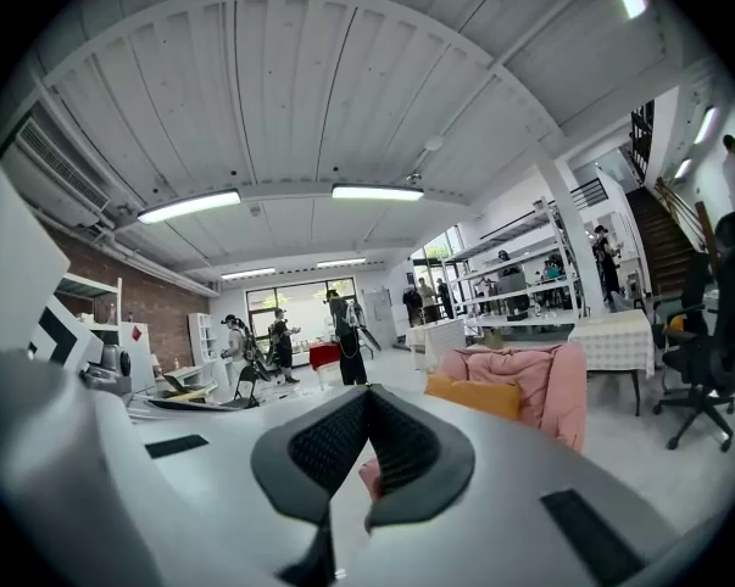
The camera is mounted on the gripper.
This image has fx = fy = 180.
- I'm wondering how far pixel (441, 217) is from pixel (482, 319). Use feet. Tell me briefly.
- About 7.2 ft apart.
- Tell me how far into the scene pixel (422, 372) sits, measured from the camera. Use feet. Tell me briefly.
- 9.5 ft from the camera.
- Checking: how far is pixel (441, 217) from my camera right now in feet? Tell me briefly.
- 11.6 ft, roughly.
